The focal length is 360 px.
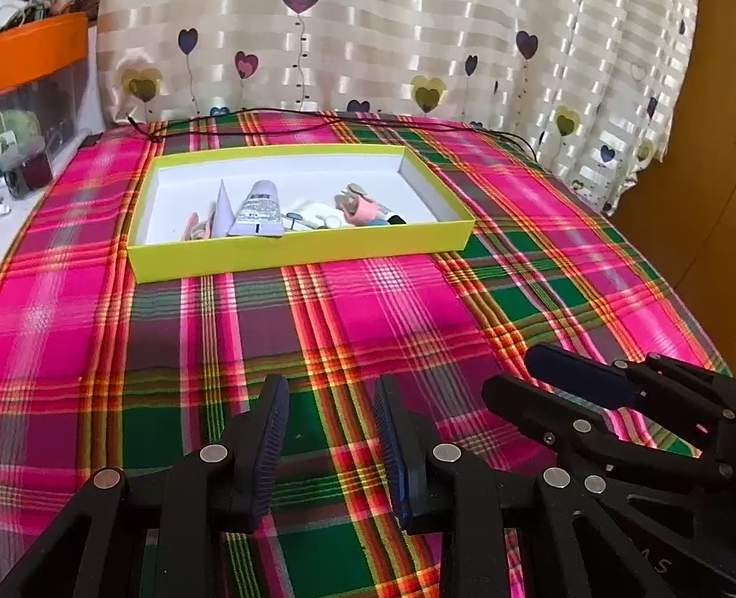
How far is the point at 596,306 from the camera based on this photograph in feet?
1.017

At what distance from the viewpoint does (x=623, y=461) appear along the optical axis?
8.3 cm

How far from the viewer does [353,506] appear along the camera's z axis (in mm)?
161

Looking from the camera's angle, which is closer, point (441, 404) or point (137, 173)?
point (441, 404)

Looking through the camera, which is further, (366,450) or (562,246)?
(562,246)

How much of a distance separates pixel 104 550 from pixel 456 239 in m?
0.316

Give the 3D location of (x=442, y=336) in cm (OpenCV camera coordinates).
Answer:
(5.2, 2.6, 25.0)

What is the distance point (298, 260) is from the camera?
270 mm

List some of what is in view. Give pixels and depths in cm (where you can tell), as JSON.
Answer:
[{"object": "heart-print curtain", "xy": [396, 4], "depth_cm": 47.0}, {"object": "pink bottle", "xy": [364, 206], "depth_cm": 29.4}, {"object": "shallow yellow-green box", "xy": [295, 253], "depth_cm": 26.3}, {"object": "lilac tube", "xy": [259, 210], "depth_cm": 25.0}, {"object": "black cable", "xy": [337, 119]}, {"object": "plaid tablecloth", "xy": [385, 310], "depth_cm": 25.8}]

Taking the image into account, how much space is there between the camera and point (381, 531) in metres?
0.153

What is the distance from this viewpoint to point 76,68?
1.139 feet

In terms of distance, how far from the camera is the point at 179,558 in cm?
4.5

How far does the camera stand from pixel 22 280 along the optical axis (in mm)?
204

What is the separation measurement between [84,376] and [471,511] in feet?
0.737

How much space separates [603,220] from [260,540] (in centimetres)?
58.1

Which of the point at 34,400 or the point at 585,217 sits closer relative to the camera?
the point at 34,400

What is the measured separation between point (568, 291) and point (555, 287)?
0.016 meters

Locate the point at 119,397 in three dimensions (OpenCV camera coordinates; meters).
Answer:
(-0.143, 0.059, 0.171)
